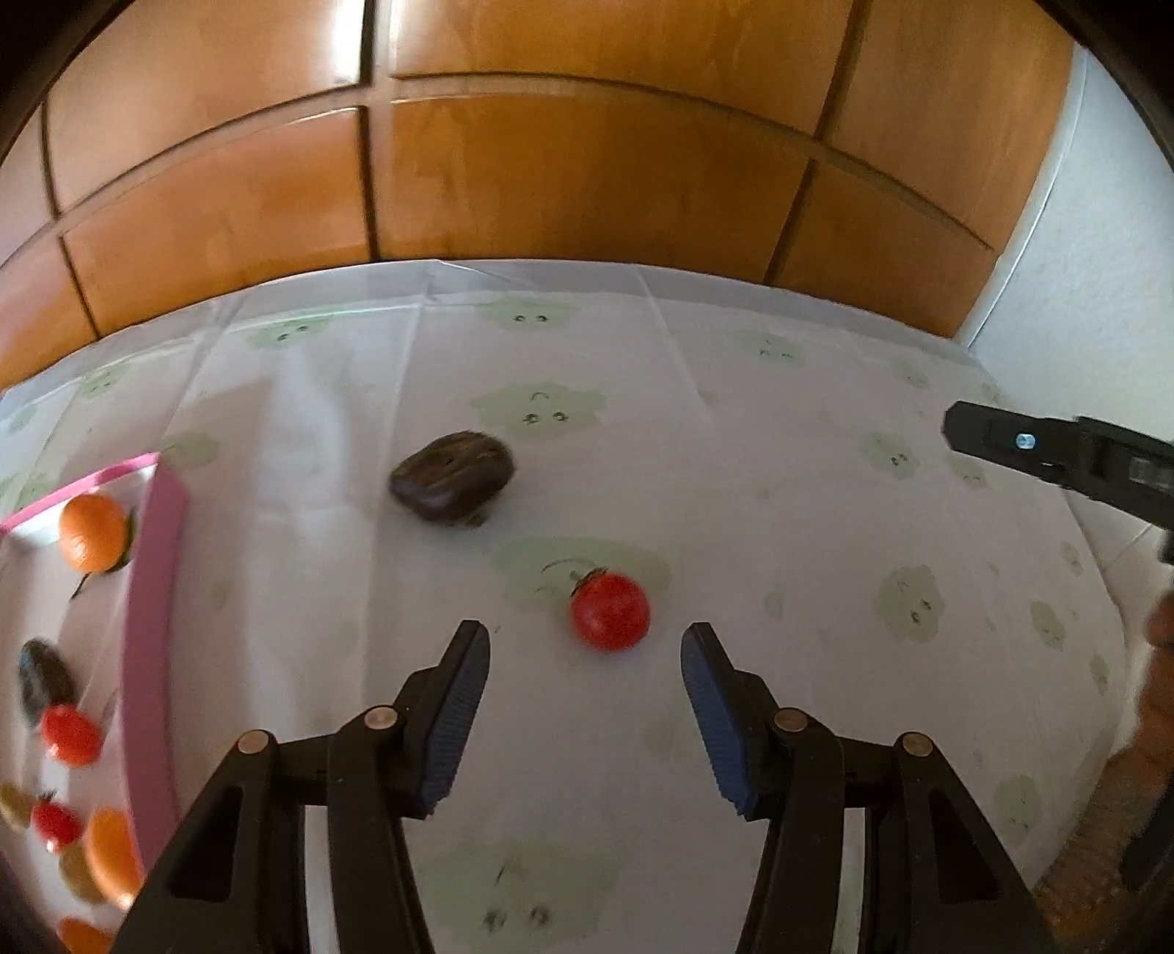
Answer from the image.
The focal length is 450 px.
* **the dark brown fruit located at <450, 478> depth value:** 6.3 in
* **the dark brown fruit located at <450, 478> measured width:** 1.7 in
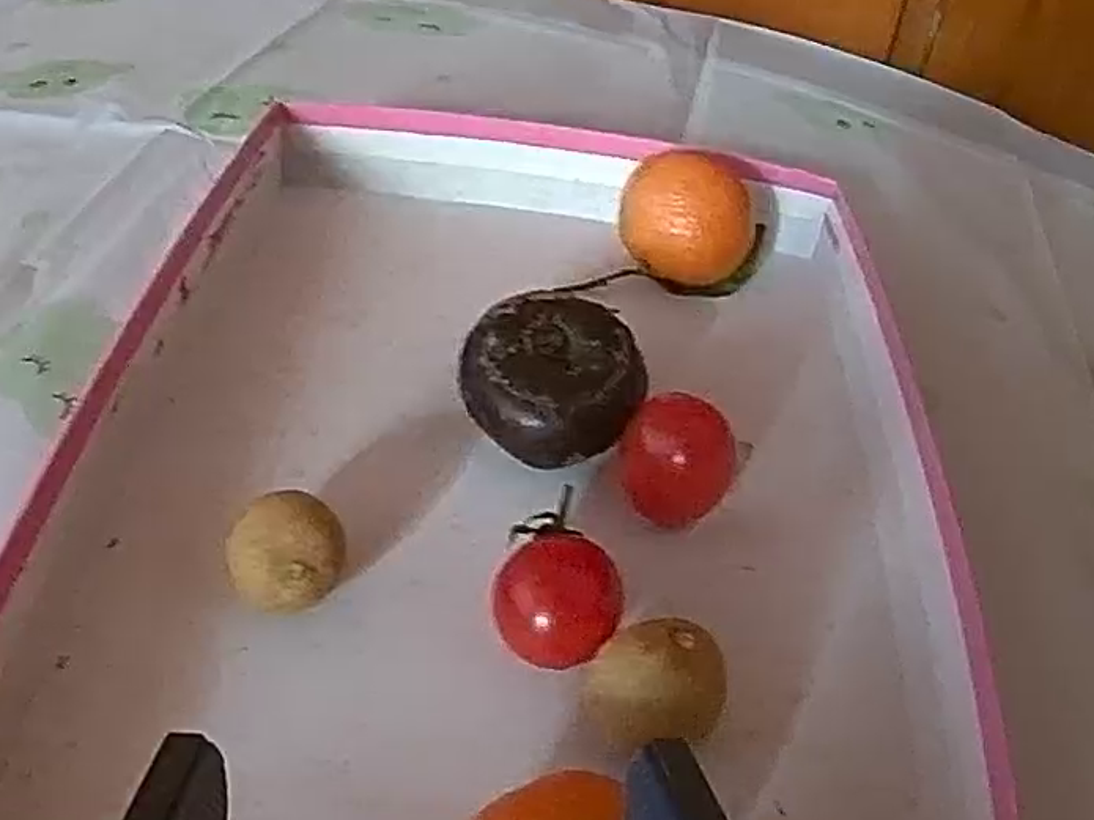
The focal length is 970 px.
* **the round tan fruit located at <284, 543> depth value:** 7.2 in
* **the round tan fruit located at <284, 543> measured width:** 0.9 in
